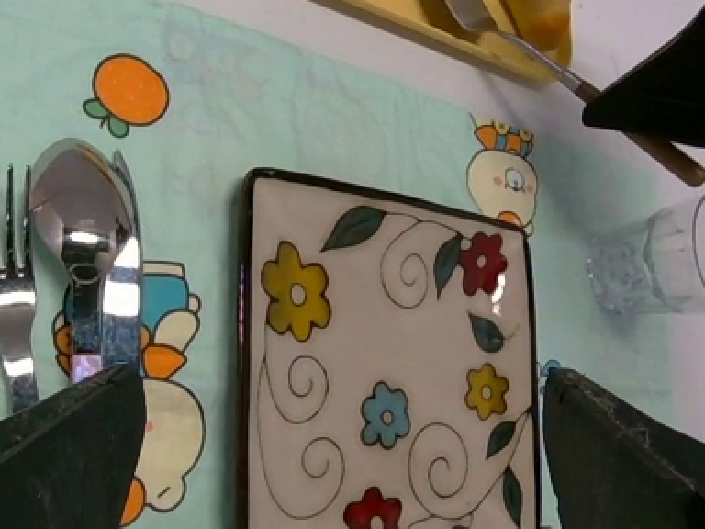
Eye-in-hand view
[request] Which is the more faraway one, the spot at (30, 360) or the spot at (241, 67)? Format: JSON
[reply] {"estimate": "spot at (241, 67)"}
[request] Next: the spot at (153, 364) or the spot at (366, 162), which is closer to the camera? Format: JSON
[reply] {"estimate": "spot at (153, 364)"}
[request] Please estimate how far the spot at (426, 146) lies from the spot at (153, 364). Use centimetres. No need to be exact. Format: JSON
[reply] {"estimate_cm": 22}
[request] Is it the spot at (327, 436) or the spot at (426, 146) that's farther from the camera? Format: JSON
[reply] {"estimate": "spot at (426, 146)"}
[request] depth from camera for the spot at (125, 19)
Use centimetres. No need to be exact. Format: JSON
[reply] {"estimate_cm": 35}
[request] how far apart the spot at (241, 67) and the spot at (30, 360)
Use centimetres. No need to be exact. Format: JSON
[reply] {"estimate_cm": 18}
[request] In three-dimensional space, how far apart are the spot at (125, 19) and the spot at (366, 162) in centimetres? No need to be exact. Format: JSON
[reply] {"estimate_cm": 15}
